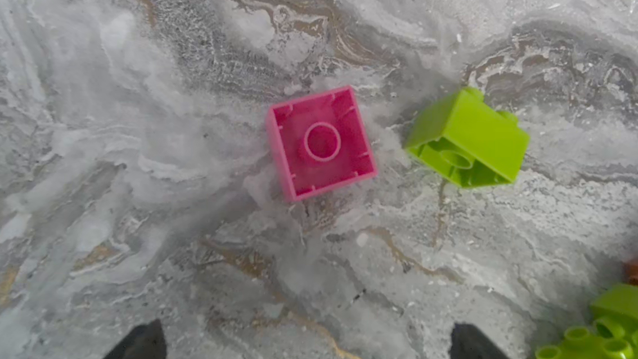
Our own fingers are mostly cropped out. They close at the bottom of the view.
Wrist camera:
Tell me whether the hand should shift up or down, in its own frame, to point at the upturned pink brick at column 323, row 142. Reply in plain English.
For pointing at the upturned pink brick at column 323, row 142, the required vertical shift in the tool frame is up.

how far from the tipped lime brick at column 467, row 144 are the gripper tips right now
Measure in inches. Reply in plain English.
The fingertips are 3.3 inches from the tipped lime brick at column 467, row 144.

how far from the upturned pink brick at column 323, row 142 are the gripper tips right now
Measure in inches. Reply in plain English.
The fingertips are 2.6 inches from the upturned pink brick at column 323, row 142.

